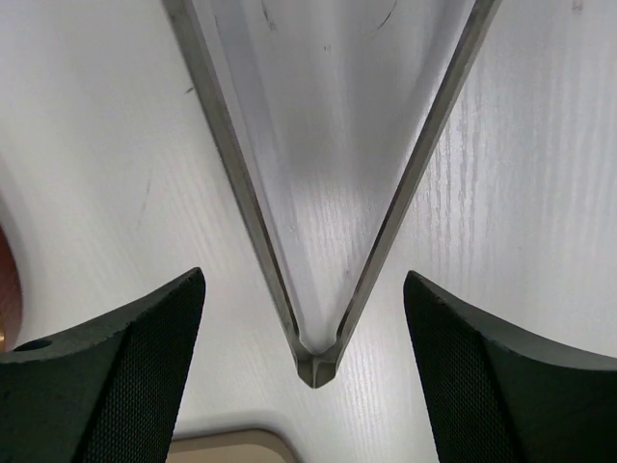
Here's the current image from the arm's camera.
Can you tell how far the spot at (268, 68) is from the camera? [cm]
~15.7 centimeters.
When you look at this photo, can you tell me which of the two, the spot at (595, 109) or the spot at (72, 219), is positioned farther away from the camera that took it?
The spot at (72, 219).
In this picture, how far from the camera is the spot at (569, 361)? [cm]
~6.7 centimeters.
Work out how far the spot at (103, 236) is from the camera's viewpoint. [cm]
~20.5 centimeters.
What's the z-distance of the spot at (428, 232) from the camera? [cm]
~18.5 centimeters.
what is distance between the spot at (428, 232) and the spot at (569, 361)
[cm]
~12.1 centimeters.
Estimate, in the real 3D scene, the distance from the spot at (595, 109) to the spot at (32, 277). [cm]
~29.9 centimeters.
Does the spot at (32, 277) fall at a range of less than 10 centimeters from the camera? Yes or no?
No.
